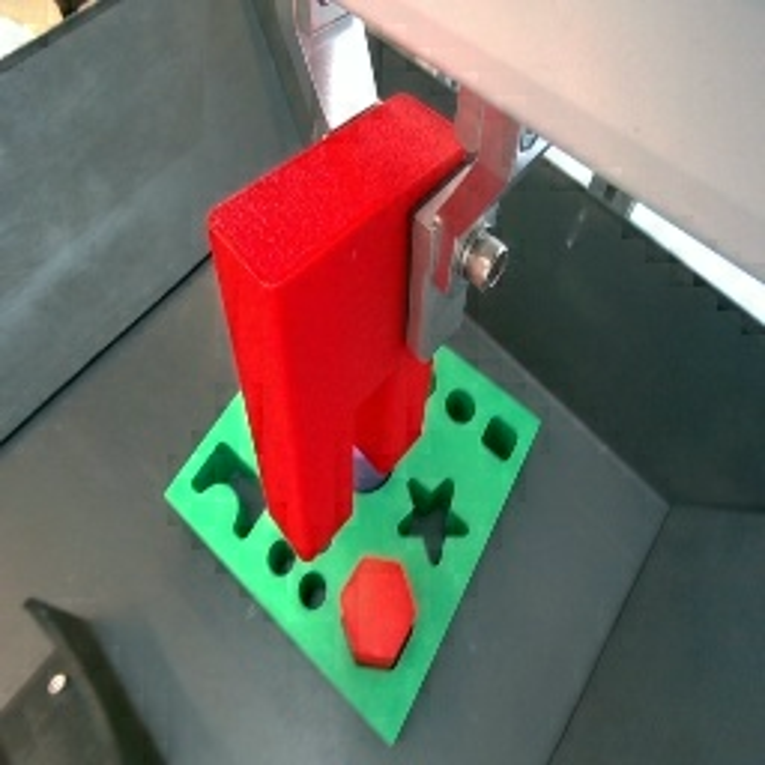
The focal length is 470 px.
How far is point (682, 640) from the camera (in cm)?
34.9
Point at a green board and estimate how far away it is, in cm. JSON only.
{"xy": [476, 440], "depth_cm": 40.2}
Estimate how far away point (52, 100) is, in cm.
45.2
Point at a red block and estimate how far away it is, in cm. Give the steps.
Pixel: (378, 611)
Endpoints: (342, 612), (413, 612)
Apparent span = 413 - 342 = 71 px
Actual span ~ 4.6 cm
Depth = focal length * actual span / apparent span = 470 * 4.6 / 71 = 30.5 cm
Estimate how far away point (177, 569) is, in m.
0.41
